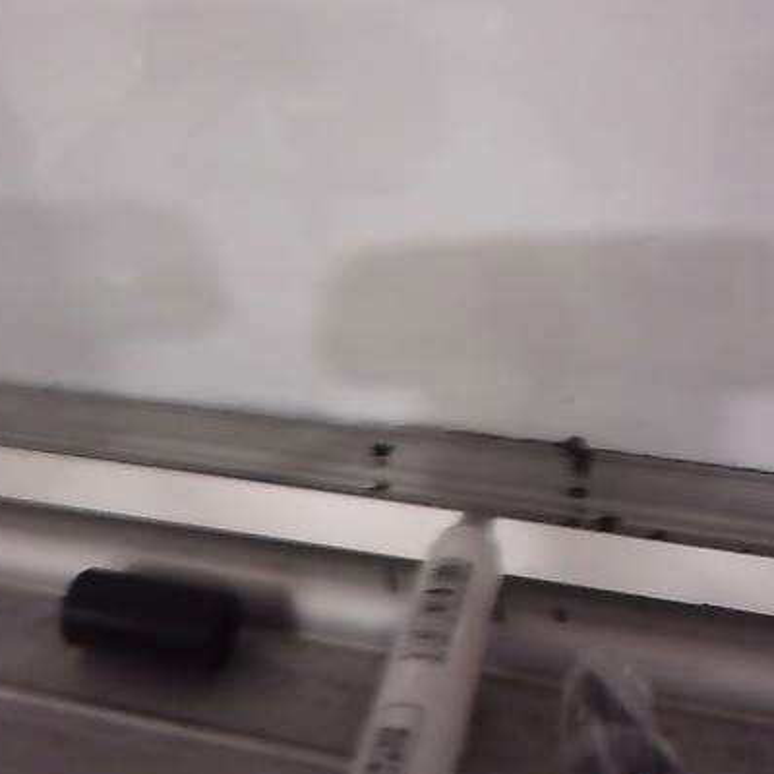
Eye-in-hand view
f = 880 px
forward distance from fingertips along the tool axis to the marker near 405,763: 18 millimetres
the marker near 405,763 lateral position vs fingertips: right: 16 millimetres
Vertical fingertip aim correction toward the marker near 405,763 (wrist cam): down
